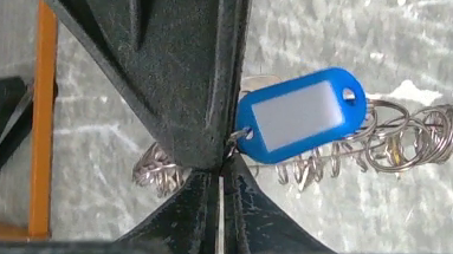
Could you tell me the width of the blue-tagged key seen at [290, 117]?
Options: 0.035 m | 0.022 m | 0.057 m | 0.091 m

0.022 m

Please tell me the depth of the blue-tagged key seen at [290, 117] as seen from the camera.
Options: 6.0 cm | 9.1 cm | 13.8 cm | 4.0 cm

13.8 cm

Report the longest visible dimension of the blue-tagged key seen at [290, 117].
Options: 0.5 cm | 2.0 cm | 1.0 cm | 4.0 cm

4.0 cm

